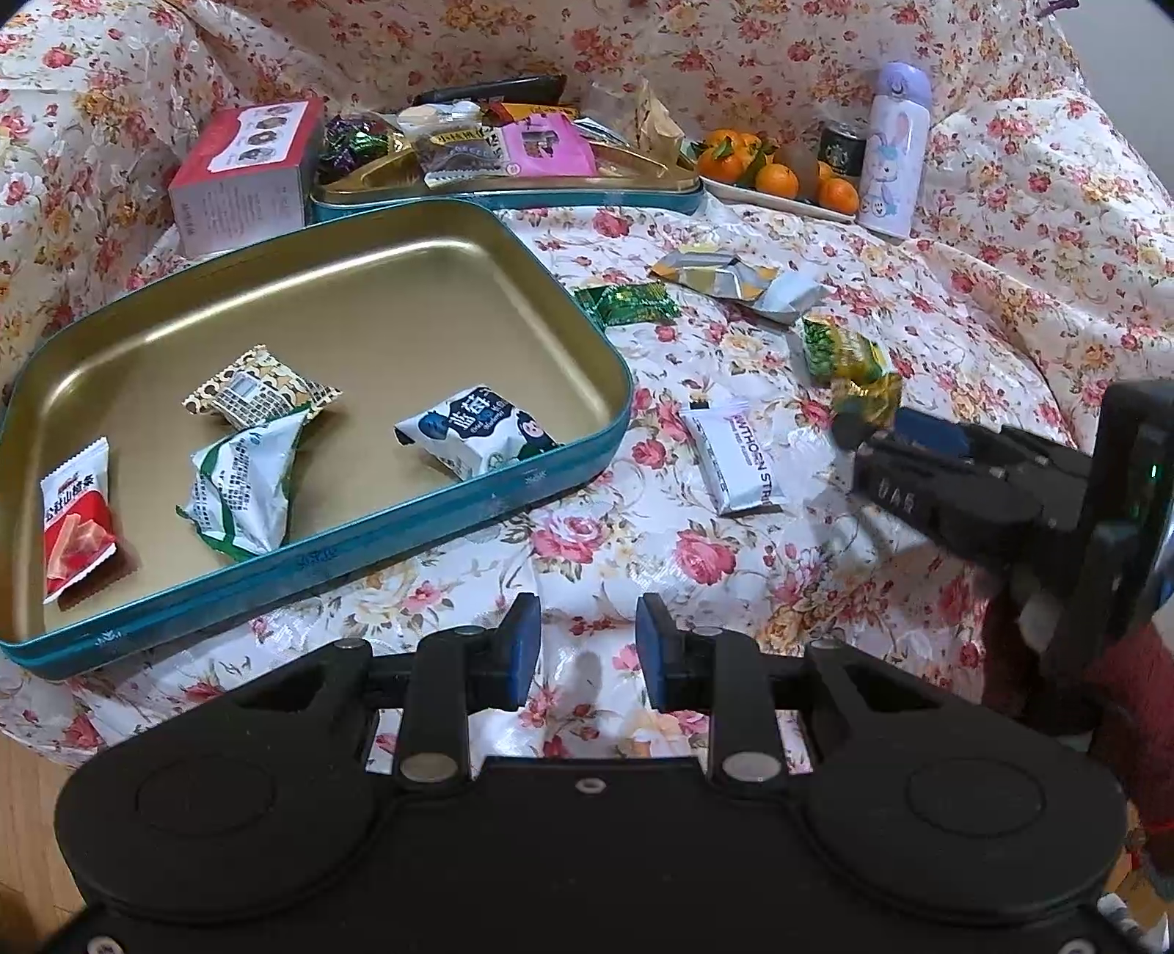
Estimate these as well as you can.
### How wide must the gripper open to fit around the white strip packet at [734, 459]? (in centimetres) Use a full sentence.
In reality, the white strip packet at [734, 459] is 3.1 cm wide.

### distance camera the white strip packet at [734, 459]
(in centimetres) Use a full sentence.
Along the camera's viewing axis, the white strip packet at [734, 459] is 24.0 cm out.

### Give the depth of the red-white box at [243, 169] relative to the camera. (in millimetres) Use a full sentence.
From where the picture was taken, the red-white box at [243, 169] is about 261 mm away.

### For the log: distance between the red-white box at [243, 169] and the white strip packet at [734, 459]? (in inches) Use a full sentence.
Between the red-white box at [243, 169] and the white strip packet at [734, 459], the distance is 13.8 in.

